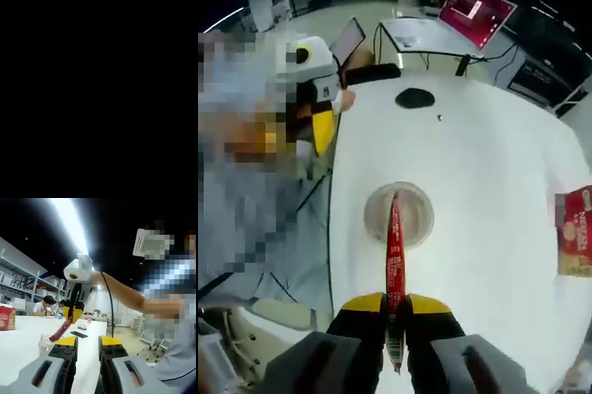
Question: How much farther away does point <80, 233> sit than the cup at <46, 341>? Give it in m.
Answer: 1.39 m

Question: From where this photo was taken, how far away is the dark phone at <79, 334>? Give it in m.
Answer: 0.75 m

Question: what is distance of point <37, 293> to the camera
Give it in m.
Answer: 2.64 m

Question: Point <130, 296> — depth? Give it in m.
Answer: 0.31 m

